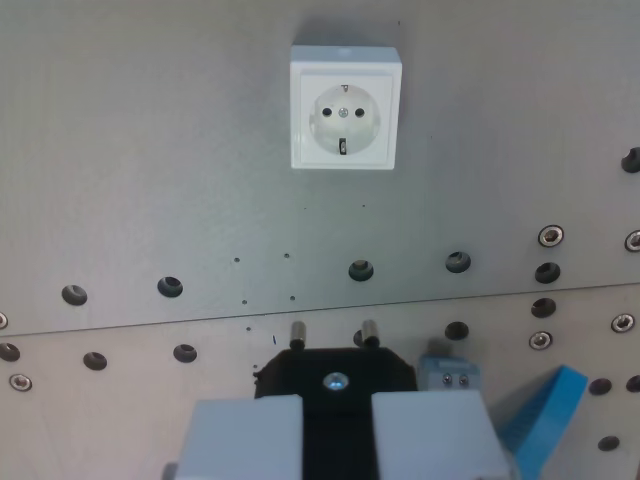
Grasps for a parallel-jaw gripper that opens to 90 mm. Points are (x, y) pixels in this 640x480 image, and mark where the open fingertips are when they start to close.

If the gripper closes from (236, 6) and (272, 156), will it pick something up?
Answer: No

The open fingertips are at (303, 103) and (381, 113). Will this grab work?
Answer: No

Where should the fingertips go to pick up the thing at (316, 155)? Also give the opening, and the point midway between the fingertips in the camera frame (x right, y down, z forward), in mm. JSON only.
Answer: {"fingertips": [[273, 104], [410, 105]], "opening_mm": 82, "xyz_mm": [10, -85, 363]}

